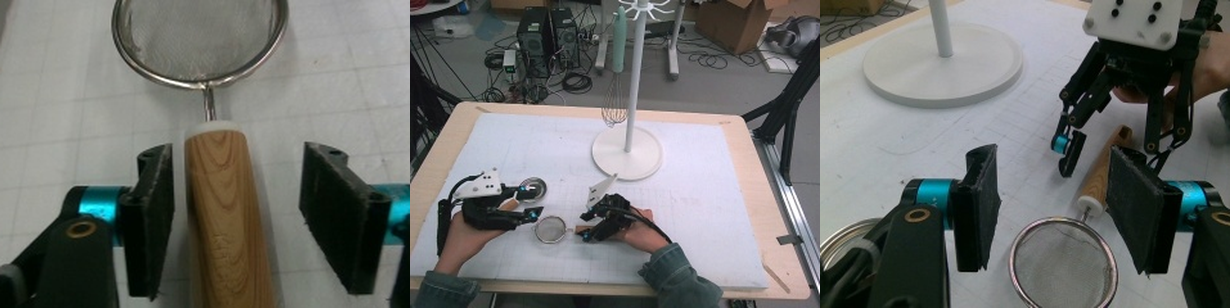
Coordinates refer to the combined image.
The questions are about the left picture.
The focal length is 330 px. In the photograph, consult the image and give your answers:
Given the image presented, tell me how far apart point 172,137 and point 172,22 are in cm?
5.5

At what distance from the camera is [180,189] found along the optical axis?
118mm

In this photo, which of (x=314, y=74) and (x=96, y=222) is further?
(x=314, y=74)

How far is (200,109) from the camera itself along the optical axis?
0.462ft

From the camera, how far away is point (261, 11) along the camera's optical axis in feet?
0.419

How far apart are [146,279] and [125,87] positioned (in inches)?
3.90

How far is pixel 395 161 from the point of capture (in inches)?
4.78

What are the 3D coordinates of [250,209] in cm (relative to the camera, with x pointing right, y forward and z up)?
(1.3, 9.7, -1.6)

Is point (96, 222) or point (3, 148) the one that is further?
point (3, 148)

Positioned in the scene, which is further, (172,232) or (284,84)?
(284,84)

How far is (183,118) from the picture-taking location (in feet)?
0.459

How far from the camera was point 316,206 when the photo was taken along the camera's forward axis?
8.5 cm

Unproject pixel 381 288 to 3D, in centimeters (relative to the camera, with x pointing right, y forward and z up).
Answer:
(5.6, 10.4, -4.3)

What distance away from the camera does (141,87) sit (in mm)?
149

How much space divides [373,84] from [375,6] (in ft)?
0.148

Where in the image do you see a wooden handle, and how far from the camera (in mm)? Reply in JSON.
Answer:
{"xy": [228, 243], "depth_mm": 92}

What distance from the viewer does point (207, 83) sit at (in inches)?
4.14
